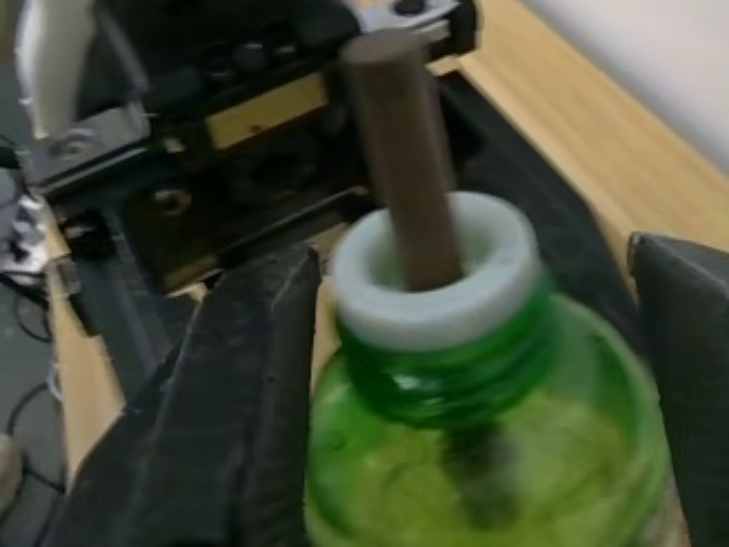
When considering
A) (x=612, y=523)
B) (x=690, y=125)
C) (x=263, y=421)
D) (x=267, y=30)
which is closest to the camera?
(x=263, y=421)

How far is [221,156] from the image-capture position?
139 millimetres

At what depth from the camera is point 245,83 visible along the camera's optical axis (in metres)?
0.130

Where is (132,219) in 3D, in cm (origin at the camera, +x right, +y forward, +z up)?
(-3.6, 13.8, 0.8)

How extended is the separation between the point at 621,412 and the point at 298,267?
1.57 inches

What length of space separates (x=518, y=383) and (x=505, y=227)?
1.6 centimetres

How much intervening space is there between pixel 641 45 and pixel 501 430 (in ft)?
1.283

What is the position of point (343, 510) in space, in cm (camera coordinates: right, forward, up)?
(-0.2, 9.9, -2.6)

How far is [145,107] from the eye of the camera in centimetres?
12.9

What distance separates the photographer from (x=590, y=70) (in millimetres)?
450

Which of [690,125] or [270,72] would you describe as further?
[690,125]

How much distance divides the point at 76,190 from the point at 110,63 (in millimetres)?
24

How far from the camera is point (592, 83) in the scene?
1.448 ft

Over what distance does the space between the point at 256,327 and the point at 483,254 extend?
1.08 inches

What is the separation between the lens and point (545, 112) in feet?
1.434

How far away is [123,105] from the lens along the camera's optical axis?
0.146 m

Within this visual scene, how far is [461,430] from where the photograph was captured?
94 mm

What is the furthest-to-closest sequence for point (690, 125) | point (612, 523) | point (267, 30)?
1. point (690, 125)
2. point (267, 30)
3. point (612, 523)

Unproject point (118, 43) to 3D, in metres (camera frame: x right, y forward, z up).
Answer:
(-0.039, 0.136, 0.036)

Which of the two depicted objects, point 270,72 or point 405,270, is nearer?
point 405,270

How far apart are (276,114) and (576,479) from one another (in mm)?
72

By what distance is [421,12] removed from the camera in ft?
0.486

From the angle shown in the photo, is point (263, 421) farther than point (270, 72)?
No
